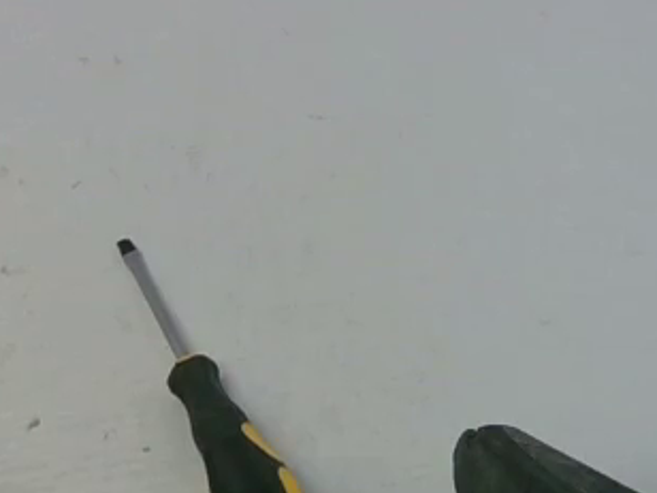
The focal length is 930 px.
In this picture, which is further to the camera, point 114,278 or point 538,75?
point 538,75

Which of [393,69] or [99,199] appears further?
[393,69]

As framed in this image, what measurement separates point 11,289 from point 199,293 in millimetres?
74

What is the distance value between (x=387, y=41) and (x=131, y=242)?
0.154m

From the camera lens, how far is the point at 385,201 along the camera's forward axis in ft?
1.213

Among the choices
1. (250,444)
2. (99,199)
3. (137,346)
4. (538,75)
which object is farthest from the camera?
(538,75)

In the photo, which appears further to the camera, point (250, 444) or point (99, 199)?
point (99, 199)

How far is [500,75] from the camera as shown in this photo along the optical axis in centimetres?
41.3

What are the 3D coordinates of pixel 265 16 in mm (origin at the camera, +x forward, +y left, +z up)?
(448, 31, 108)

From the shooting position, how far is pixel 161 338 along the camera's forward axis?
1.082ft

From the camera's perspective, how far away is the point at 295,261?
1.151 feet

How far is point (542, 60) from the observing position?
418 mm

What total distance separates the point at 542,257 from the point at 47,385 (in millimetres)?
184

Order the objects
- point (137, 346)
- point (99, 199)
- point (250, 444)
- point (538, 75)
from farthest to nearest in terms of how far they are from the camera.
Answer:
point (538, 75) > point (99, 199) > point (137, 346) > point (250, 444)

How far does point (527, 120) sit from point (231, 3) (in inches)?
6.15

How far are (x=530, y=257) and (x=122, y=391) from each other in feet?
0.507

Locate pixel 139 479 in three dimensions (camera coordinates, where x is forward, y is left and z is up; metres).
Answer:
(0.294, 0.062, -0.076)

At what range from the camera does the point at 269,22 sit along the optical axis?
0.445m

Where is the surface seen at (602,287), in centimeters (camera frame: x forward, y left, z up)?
(33.9, -9.4, -1.5)

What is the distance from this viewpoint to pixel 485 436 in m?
0.143

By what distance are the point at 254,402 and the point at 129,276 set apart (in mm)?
76

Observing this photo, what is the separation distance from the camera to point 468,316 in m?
0.332

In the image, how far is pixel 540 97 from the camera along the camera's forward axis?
404 mm
